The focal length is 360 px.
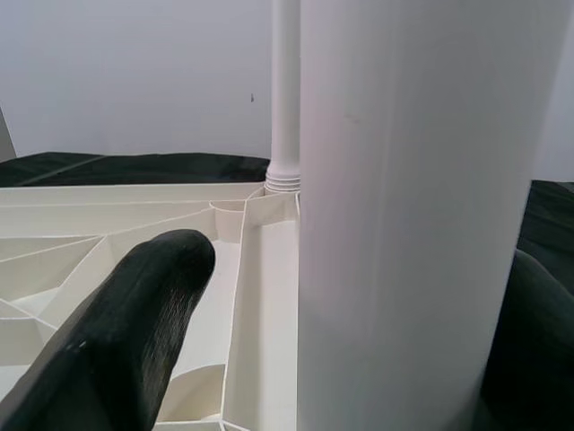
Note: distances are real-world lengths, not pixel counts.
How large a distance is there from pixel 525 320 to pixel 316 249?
3.7cm

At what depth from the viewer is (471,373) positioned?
6.3cm

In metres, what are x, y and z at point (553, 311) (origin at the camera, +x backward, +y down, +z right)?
(-0.060, 0.016, 0.044)

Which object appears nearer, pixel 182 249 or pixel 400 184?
pixel 400 184

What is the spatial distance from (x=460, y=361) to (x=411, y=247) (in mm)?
23

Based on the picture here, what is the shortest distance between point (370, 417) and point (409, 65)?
0.196ft

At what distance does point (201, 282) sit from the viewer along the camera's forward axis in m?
0.086

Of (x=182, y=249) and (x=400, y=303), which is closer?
(x=400, y=303)

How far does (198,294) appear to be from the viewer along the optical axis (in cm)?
8.5

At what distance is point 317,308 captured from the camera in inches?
2.61

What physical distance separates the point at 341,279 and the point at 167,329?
0.113ft

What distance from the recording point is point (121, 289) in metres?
0.064

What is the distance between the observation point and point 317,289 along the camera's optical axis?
65 millimetres

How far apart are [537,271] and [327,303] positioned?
0.130 ft

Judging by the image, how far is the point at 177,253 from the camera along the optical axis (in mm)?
77

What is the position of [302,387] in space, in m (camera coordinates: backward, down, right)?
(-0.076, 0.037, 0.003)

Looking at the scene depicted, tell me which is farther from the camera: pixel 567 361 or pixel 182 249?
pixel 182 249

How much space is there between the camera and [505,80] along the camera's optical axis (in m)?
0.046

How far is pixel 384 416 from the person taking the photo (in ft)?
0.213

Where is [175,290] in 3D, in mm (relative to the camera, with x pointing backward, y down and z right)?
(-72, 16, -22)

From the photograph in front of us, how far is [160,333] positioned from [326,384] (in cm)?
3.3
